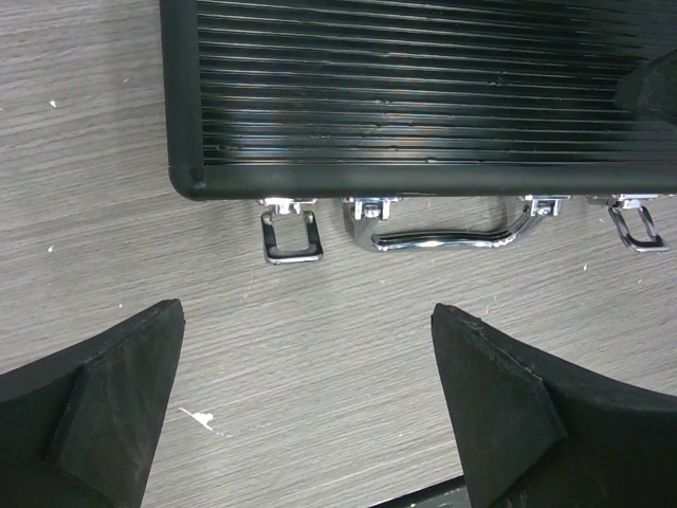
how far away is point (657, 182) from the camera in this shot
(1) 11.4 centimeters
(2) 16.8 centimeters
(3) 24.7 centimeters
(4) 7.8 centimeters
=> 3
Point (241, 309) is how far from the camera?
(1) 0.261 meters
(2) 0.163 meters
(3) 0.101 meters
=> 1
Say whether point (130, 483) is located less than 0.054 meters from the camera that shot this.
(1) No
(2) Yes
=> 1
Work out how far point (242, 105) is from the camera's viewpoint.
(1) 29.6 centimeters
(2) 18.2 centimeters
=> 2
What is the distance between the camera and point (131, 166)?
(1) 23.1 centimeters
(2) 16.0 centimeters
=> 1
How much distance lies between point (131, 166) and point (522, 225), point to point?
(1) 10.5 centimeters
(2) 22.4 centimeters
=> 2
